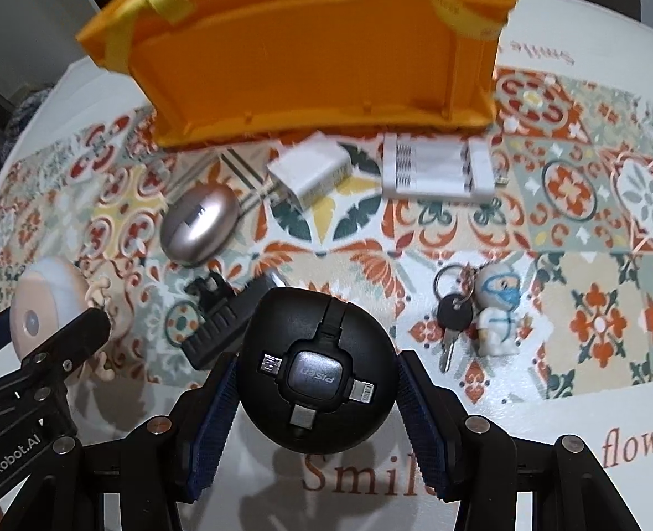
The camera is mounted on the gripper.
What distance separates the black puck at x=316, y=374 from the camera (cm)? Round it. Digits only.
10
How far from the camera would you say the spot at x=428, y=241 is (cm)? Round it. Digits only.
21
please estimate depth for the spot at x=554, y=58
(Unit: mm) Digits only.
262
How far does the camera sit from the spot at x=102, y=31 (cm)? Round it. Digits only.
15
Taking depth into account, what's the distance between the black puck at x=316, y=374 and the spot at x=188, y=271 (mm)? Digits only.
161
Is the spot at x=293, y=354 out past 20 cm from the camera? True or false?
False
